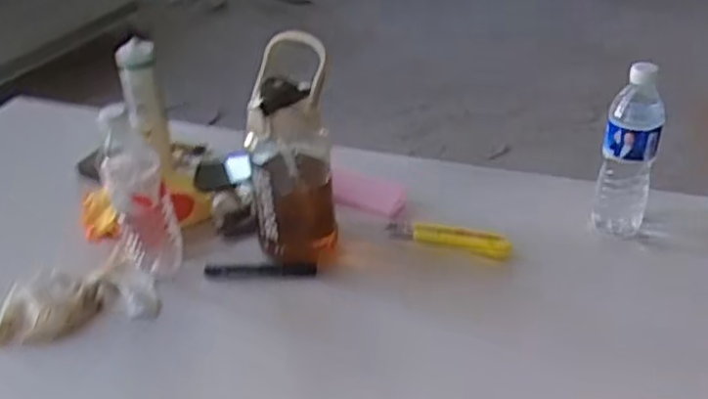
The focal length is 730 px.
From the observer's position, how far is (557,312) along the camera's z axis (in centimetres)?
91.2

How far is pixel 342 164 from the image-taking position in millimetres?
1091

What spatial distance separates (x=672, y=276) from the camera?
0.925 metres

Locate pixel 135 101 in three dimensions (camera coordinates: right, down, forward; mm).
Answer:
(-313, -141, 1041)

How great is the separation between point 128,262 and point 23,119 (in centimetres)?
50.7

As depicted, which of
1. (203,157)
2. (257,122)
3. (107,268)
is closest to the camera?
(257,122)

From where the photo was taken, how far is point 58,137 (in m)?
1.279

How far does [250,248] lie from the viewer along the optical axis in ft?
3.235

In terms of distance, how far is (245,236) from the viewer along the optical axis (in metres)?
1.013

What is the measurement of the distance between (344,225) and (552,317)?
30.8 centimetres

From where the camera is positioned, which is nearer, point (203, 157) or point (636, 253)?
point (636, 253)

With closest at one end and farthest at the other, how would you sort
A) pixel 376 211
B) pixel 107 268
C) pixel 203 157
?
pixel 107 268 → pixel 376 211 → pixel 203 157

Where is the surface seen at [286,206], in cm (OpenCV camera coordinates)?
(-8.5, 0.9, 90.8)

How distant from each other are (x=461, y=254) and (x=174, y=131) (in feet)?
1.764

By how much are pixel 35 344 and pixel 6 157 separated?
0.543 metres

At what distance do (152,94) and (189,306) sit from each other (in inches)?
12.73

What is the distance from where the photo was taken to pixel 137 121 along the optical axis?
1.060 meters

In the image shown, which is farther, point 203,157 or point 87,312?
point 203,157

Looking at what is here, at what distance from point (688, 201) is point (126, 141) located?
0.738 meters

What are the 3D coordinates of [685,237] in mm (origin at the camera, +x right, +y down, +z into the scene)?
(440, 50, 963)

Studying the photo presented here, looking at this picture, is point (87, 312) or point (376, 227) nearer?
point (87, 312)

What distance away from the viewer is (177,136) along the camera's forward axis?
1.200m

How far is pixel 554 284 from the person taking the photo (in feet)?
3.049
